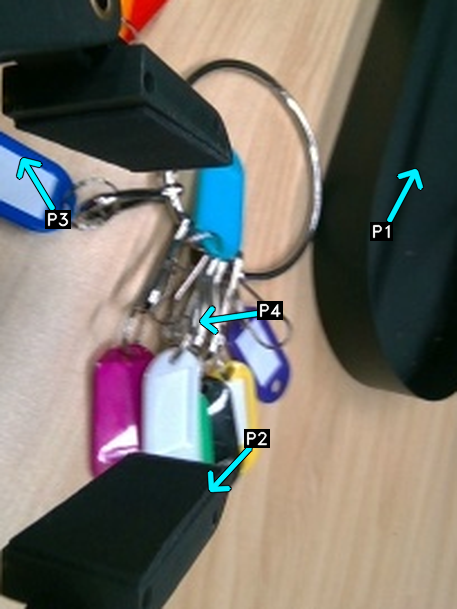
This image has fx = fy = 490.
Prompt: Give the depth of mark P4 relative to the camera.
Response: 16.6 cm

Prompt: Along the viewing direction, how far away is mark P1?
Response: 28.6 cm

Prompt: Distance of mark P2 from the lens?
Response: 9.4 cm

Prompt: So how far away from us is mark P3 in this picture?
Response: 12.4 cm

